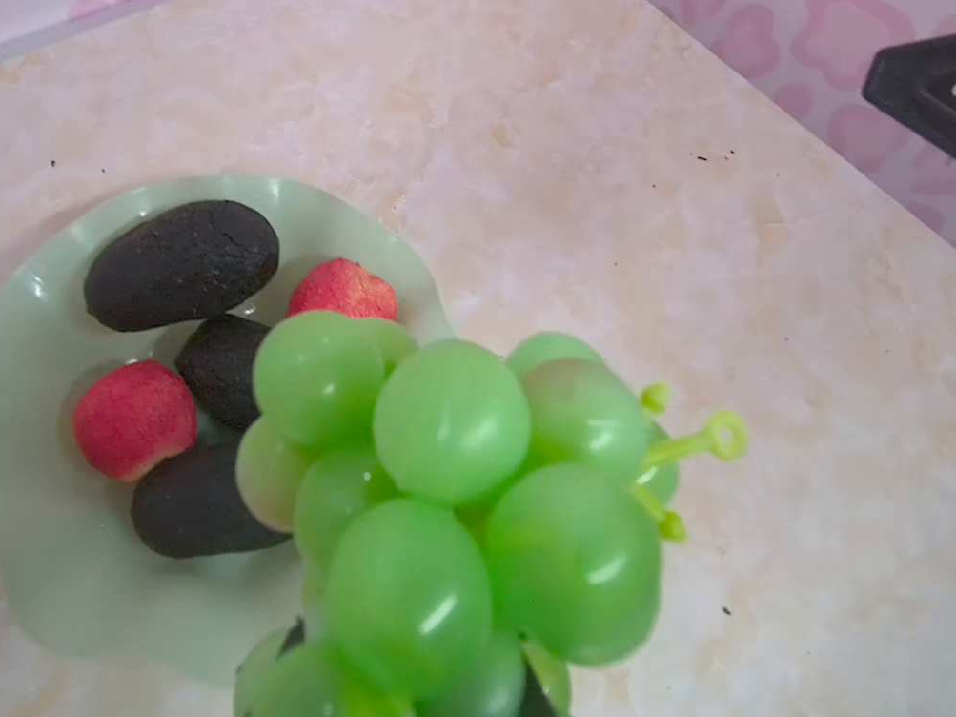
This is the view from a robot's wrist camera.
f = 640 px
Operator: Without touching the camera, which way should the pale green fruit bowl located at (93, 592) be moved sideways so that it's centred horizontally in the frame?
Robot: right
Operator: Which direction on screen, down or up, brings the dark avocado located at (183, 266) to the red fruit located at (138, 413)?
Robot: down
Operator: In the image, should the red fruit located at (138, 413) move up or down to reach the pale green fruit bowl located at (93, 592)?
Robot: down
